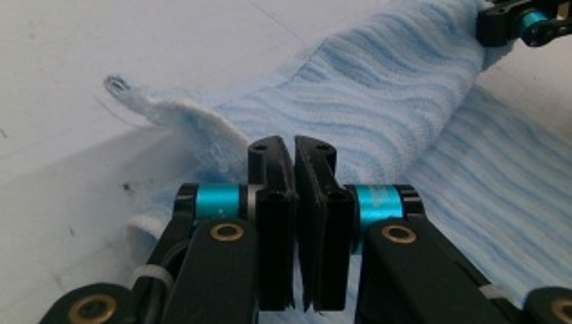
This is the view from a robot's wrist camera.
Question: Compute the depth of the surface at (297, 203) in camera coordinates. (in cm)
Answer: about 8.8 centimetres

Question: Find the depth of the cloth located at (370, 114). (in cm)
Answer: about 20.8 centimetres

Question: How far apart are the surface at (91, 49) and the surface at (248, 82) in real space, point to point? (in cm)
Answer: about 8.7 centimetres

